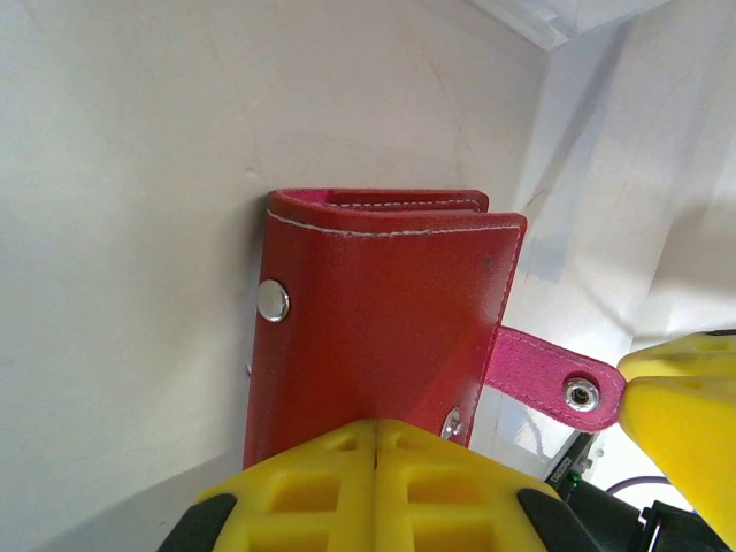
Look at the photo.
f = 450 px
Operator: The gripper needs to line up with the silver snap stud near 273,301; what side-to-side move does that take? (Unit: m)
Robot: 0.016 meters left
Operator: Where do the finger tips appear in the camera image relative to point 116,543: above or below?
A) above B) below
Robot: A) above
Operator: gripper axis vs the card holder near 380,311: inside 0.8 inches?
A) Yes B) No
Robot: B) No
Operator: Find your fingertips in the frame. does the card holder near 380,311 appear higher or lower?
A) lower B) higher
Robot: B) higher
